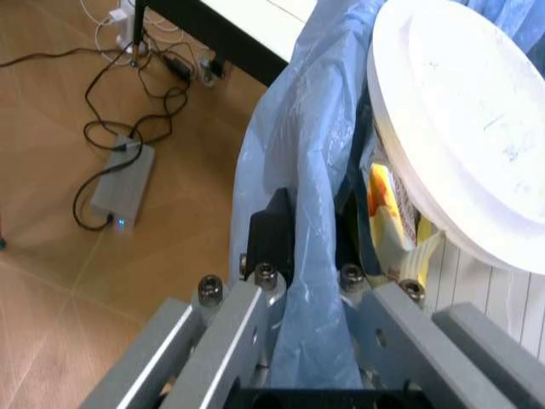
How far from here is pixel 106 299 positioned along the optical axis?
823mm

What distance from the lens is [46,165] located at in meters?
0.901

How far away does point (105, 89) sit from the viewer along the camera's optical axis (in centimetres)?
112.3

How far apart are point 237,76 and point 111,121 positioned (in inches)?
27.60

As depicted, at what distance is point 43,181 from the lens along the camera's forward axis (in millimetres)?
876

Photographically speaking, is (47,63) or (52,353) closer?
(52,353)

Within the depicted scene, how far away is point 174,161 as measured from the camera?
1127 mm

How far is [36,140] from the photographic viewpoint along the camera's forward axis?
3.019 ft

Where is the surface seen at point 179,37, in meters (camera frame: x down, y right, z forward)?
(-0.646, -0.469, 1.422)

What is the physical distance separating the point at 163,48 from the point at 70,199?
0.743 metres

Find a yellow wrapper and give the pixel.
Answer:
(387,210)

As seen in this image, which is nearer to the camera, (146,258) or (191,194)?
(146,258)

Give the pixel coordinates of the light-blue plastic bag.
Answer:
[300, 171]

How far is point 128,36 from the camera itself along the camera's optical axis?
118.3cm

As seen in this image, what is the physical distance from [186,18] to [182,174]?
842 millimetres

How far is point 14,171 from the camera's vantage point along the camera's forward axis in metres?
0.853

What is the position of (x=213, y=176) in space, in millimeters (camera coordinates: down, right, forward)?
(-90, -242, 1182)

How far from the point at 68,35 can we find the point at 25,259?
76.5 cm

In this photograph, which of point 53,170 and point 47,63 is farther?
point 47,63
